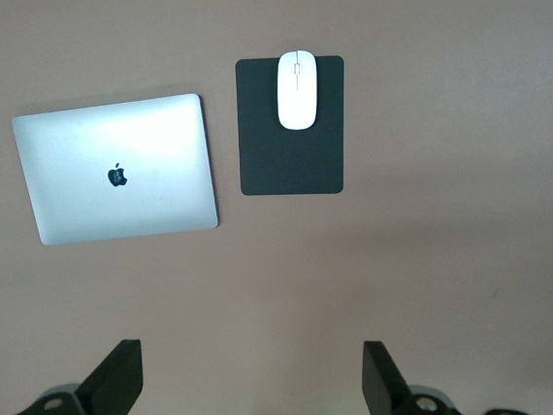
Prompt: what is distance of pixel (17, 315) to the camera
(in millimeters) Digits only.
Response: 664

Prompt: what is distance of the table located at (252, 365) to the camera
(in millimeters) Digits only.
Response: 669

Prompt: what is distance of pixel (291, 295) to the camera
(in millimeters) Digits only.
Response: 643

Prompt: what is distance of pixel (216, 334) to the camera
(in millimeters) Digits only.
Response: 660

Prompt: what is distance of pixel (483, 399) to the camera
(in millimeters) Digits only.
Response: 669

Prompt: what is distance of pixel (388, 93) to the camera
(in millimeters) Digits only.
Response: 581

